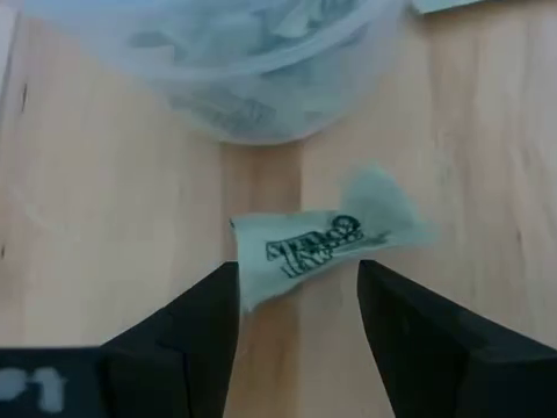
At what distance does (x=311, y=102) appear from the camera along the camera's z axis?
0.118 meters

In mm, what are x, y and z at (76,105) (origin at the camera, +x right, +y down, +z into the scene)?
(-81, -41, 147)

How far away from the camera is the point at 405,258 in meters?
0.114

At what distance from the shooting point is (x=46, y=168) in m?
0.142

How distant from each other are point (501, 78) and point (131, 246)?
135 mm

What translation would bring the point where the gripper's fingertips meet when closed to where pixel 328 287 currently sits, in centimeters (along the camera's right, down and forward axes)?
(0.8, 0.4, 0.5)

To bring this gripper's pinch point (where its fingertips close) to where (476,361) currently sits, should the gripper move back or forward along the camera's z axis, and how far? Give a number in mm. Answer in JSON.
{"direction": "back", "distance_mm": 53}

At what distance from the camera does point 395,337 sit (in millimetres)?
81

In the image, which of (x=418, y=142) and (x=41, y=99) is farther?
(x=41, y=99)

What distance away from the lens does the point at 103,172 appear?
0.452 feet

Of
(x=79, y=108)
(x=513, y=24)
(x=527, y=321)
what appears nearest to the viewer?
(x=527, y=321)

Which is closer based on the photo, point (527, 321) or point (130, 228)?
point (527, 321)

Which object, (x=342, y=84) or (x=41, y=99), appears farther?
(x=41, y=99)

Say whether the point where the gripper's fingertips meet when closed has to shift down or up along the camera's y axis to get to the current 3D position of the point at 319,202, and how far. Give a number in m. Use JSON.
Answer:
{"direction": "up", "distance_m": 0.022}

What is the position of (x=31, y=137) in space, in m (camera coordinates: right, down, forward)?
(-0.099, -0.029, 0.147)

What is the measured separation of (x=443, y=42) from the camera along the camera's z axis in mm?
128

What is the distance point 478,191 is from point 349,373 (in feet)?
0.219

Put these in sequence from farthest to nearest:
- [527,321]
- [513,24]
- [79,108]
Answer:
[79,108] → [513,24] → [527,321]

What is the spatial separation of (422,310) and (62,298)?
0.118 metres

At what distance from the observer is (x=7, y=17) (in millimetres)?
165

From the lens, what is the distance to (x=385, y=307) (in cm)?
8.5

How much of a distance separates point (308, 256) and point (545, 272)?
6.7 cm

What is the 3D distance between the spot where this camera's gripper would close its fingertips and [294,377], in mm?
30

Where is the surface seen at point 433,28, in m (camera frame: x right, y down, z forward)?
(0.053, -0.062, 0.130)

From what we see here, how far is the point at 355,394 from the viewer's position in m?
0.107

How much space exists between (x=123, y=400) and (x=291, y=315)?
0.082 metres

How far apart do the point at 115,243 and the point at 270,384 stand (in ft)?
0.232
